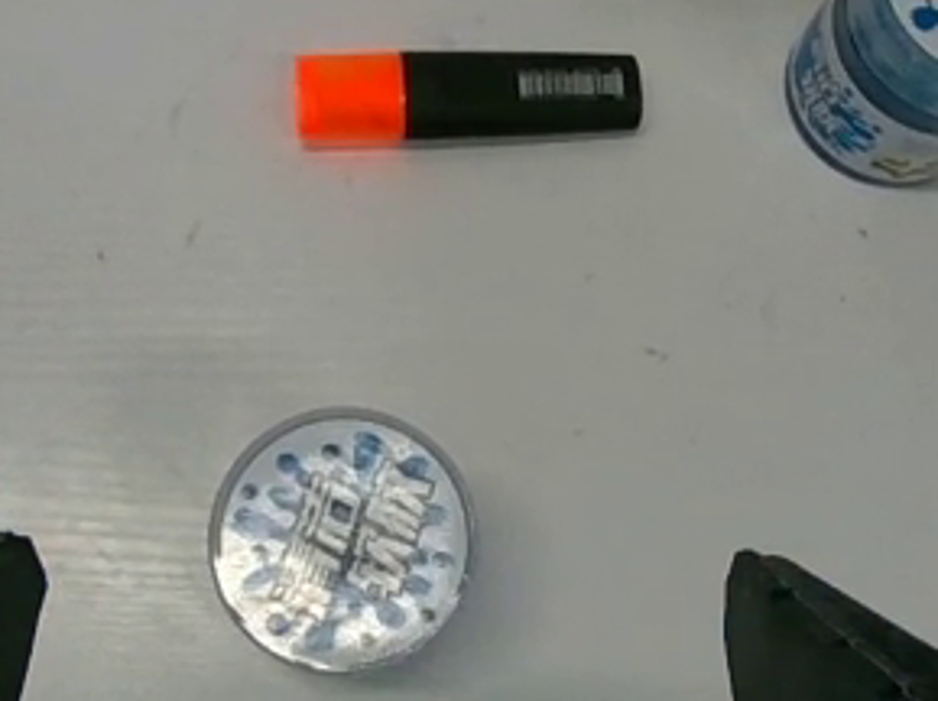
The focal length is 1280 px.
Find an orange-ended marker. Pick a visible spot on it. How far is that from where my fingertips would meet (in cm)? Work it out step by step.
Where the fingertips would meet: pixel (373, 573), depth ≈ 14.9 cm
Orange-ended marker: pixel (355, 95), depth ≈ 37.3 cm
Forward = object depth − fingertip depth = 37.3 − 14.9 = 22.4 cm
Right of the fingertips ≈ -1.4 cm
Down from the fingertips ≈ -11.5 cm
Total distance = √(forward² + right² + down²) = √(22.4² + (-1.4)² + (-11.5)²) = 25.2 cm
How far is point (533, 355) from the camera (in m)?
0.380
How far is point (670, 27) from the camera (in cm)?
40.1
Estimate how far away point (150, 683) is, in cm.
35.7
